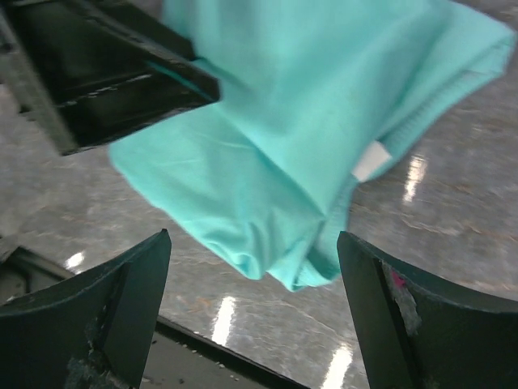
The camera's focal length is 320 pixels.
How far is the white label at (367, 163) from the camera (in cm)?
20.8
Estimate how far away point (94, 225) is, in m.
0.333
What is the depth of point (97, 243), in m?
0.338
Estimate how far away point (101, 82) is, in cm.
14.9
